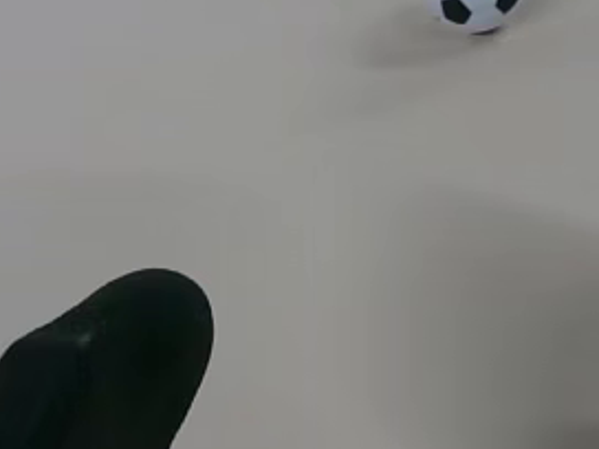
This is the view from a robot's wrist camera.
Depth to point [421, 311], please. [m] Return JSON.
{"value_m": 0.15}
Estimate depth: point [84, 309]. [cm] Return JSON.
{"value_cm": 9}
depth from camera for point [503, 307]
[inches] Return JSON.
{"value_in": 6}
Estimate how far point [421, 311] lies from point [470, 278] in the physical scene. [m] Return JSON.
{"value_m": 0.01}
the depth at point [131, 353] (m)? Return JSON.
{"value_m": 0.09}
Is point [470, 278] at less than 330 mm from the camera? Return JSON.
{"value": true}
